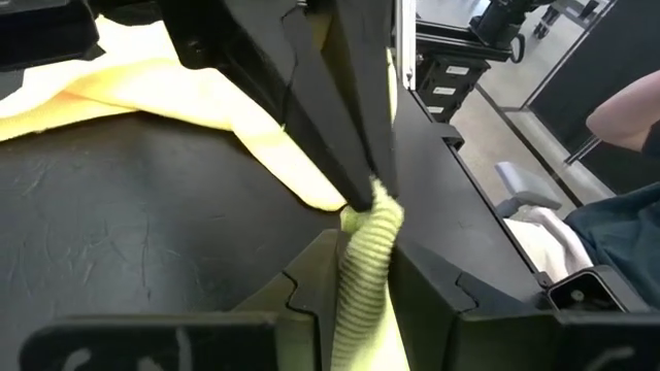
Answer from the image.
The in-plane displacement between the gripper axis and the green towel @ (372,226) amounts to 1 mm right and 13 mm up.
Relative to the camera, the green towel sits at a depth of 95 mm.
